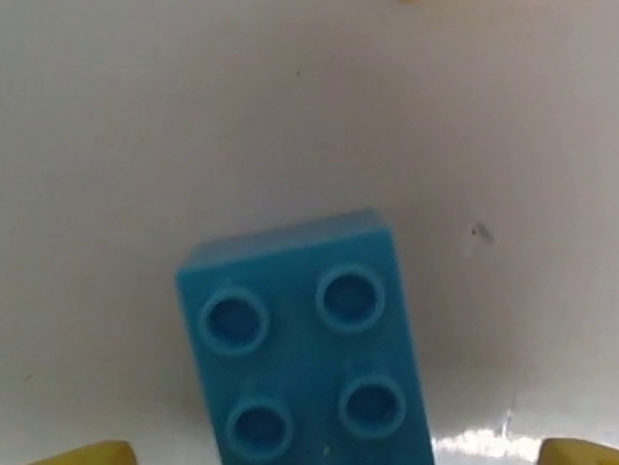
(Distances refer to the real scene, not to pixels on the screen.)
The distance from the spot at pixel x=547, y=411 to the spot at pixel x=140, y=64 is 4 inches.
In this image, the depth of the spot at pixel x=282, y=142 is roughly 4 inches.
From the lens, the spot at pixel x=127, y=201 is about 4 inches away.
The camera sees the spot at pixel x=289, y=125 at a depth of 4 inches.
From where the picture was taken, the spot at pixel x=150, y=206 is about 4 inches away.
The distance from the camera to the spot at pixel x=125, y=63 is 4 inches.
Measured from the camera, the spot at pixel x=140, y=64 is 4 inches away.
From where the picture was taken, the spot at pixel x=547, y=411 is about 5 inches away.
